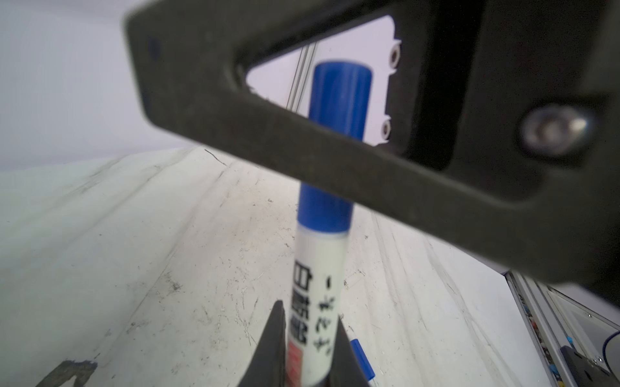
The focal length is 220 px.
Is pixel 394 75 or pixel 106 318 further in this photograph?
pixel 106 318

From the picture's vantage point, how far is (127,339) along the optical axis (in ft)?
0.611

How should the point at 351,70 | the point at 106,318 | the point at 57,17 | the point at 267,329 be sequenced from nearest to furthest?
1. the point at 351,70
2. the point at 267,329
3. the point at 106,318
4. the point at 57,17

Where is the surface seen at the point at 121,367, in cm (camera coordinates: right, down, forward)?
(-14.4, 13.1, 17.2)

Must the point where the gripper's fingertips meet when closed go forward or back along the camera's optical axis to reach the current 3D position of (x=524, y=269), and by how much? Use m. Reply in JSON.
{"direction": "back", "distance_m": 0.057}

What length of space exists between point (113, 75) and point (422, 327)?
0.556 meters

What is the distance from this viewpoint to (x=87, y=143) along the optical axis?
1.077 feet

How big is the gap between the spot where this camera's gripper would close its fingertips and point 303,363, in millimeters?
38

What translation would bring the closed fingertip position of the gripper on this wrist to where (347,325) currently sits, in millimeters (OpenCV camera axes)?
(53, 104, 173)

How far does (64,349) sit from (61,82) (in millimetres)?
297

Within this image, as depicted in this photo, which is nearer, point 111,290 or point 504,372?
point 111,290

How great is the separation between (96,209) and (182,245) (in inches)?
4.53

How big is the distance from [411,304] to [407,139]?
346mm

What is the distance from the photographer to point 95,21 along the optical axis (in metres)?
0.280

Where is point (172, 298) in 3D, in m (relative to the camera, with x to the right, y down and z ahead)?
(-0.135, 0.104, 0.224)

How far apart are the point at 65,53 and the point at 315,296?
1.359 ft

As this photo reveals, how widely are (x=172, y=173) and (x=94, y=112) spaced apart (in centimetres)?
12.7

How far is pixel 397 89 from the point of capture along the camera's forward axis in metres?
0.067

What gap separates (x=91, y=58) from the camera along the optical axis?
0.960 feet

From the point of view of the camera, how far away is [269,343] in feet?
0.202

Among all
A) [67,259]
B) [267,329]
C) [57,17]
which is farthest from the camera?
[57,17]

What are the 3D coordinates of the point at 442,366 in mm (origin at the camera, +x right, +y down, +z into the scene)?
(170, 202, 268)

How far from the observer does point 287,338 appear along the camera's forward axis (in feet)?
0.197

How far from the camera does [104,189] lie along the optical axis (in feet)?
0.996

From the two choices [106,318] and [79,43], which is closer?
[106,318]

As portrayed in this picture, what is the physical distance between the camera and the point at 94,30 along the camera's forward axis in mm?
283

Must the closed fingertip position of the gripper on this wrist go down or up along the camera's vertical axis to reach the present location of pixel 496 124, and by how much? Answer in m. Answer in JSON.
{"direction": "up", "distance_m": 0.061}
